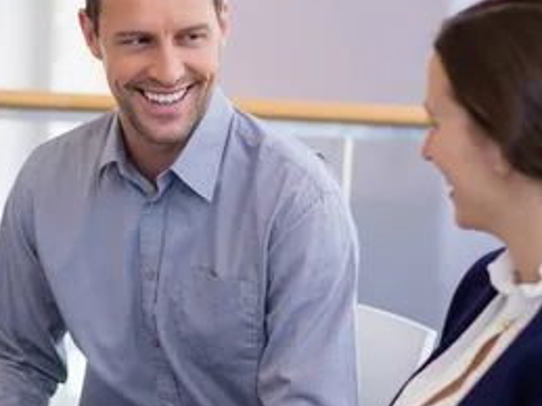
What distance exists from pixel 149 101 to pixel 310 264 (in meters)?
0.29

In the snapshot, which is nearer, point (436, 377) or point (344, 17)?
point (436, 377)

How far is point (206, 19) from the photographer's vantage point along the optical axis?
77.8 inches

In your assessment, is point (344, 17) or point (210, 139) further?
point (344, 17)

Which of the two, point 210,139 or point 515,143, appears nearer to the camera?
point 515,143

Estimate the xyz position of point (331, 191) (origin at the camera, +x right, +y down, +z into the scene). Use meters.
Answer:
(0.07, -0.01, 1.98)

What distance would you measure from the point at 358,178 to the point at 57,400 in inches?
30.4

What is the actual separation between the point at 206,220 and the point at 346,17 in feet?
13.9

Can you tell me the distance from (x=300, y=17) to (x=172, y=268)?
14.0ft

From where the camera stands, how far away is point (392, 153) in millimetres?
3284

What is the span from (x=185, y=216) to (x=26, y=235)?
24 cm

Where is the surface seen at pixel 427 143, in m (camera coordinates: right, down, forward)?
(0.14, -0.05, 1.42)

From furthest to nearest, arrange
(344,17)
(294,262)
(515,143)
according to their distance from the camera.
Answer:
(344,17) → (294,262) → (515,143)

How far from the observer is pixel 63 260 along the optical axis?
2059 mm

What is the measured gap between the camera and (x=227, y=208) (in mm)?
1988

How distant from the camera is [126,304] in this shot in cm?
204

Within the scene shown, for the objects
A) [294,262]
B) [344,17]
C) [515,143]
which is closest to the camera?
[515,143]

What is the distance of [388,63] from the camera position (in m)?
6.16

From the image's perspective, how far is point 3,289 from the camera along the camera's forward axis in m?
2.14

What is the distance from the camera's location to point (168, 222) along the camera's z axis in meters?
2.01

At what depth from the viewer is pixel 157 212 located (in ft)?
6.63

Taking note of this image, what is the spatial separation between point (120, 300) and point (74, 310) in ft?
0.22

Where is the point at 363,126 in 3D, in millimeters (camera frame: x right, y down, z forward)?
(173, -144, 3077)
